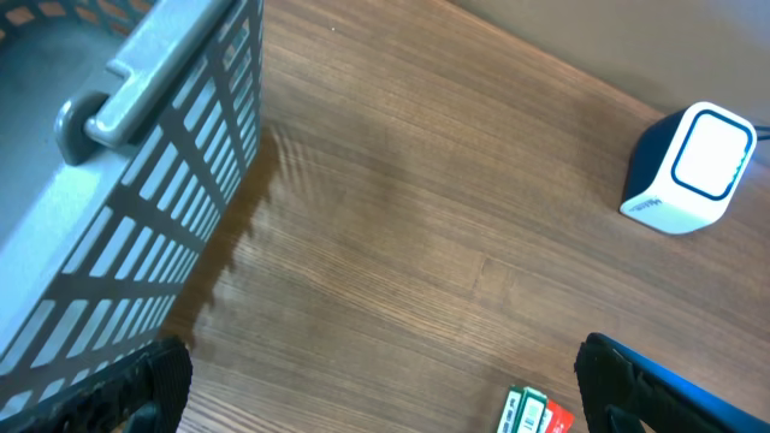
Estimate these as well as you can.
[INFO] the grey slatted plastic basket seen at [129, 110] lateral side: left
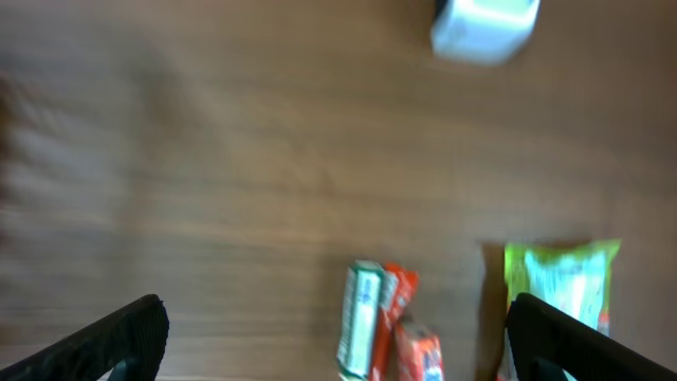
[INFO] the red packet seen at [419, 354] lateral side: right
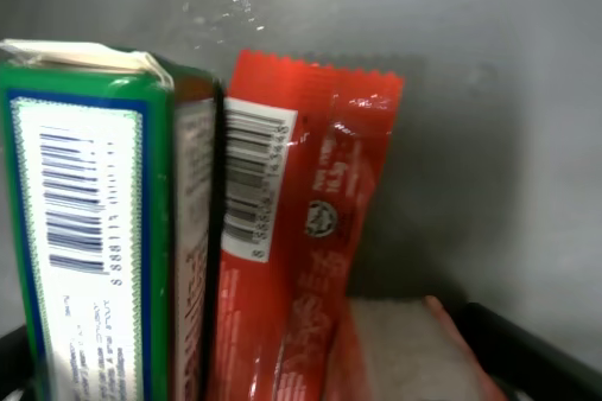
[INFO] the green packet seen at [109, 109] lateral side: left
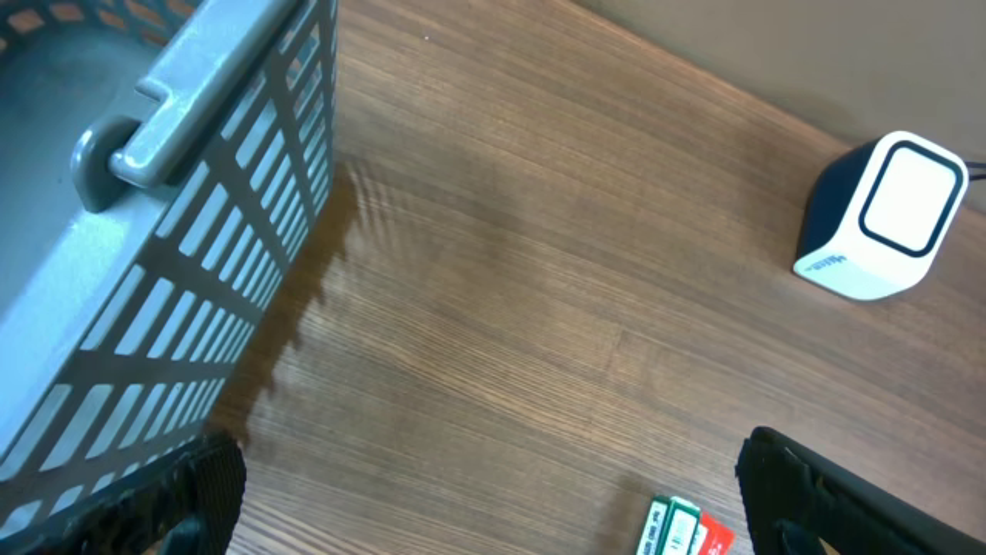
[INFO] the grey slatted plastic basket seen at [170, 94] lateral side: left
